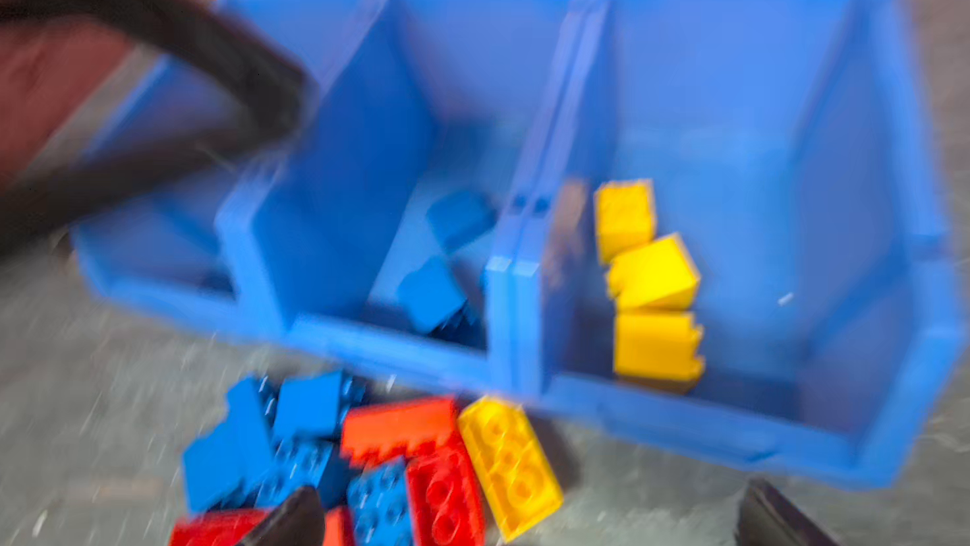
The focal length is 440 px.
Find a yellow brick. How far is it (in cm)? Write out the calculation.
Pixel: (622, 200)
Opposite edges: (621, 182), (627, 249)
Size in pixels = √((627 − 621)² + (249 − 182)²) = 67 px
True size ≈ 3.9 cm
Distance from the camera = focal length × true size / size in pixels = 440 × 3.9 / 67 = 25.6 cm
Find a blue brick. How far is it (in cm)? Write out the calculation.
Pixel: (376, 491)
Opposite edges: (354, 524), (411, 517)
Size in pixels = √((411 − 354)² + (524 − 517)²) = 57 px
True size ≈ 3.0 cm
Distance from the camera = focal length × true size / size in pixels = 440 × 3.0 / 57 = 23.2 cm
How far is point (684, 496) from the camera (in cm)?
23.0
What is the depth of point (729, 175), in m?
0.314
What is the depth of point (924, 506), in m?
0.210
